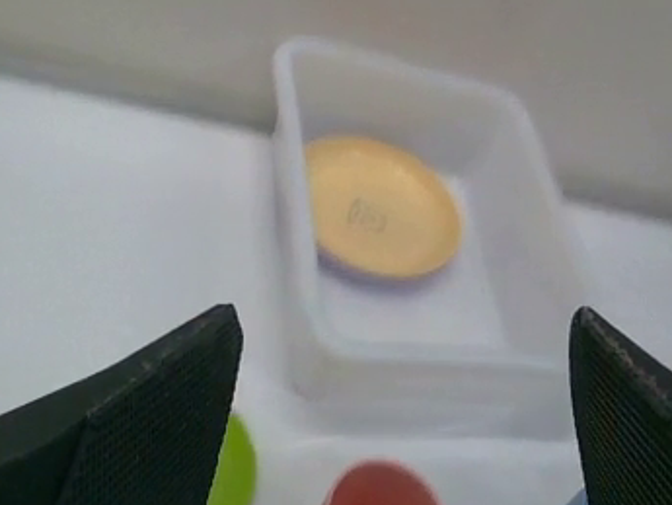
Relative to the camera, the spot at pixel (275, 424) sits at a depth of 653 mm.
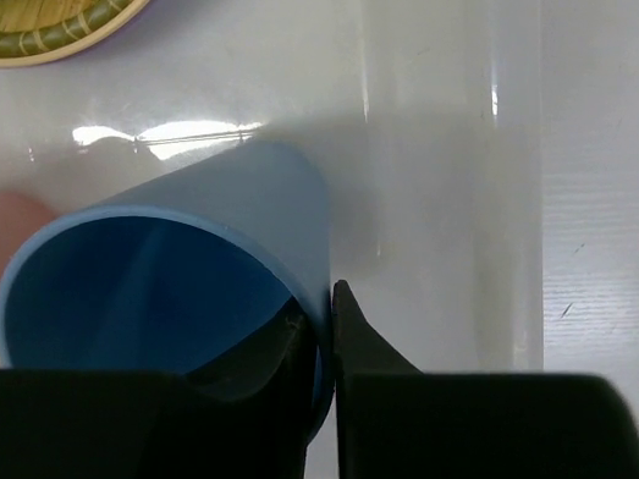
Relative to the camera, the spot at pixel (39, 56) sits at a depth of 196 mm.
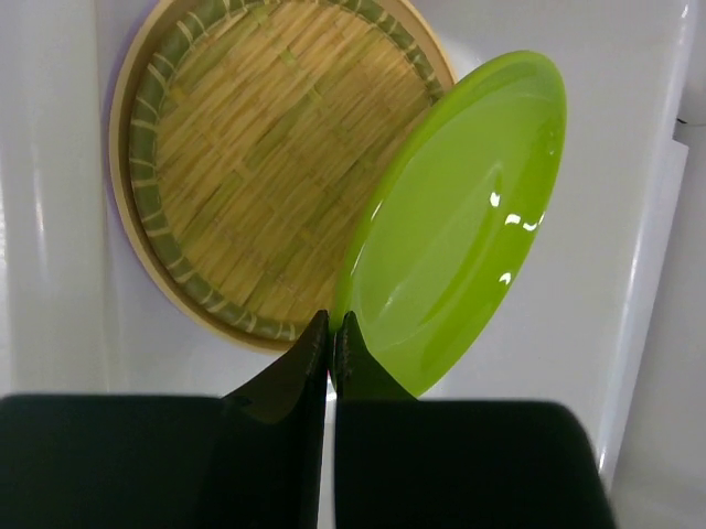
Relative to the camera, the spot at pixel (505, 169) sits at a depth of 206 mm.
